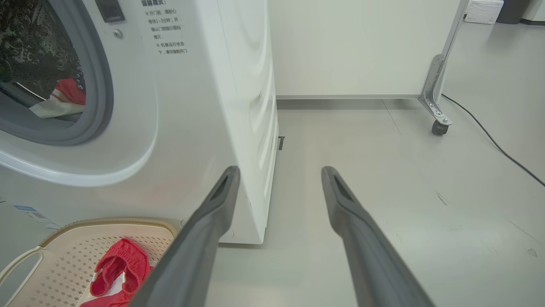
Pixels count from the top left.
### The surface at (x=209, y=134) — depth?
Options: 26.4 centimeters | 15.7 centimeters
26.4 centimeters

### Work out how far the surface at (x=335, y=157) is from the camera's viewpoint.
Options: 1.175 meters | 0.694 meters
0.694 meters

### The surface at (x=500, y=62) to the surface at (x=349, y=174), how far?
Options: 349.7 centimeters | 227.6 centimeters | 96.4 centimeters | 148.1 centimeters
148.1 centimeters

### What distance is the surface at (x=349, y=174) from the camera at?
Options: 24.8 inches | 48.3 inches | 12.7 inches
24.8 inches

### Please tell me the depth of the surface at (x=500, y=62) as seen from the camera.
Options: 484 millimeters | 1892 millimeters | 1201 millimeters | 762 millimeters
1201 millimeters

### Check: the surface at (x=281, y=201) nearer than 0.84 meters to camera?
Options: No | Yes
Yes

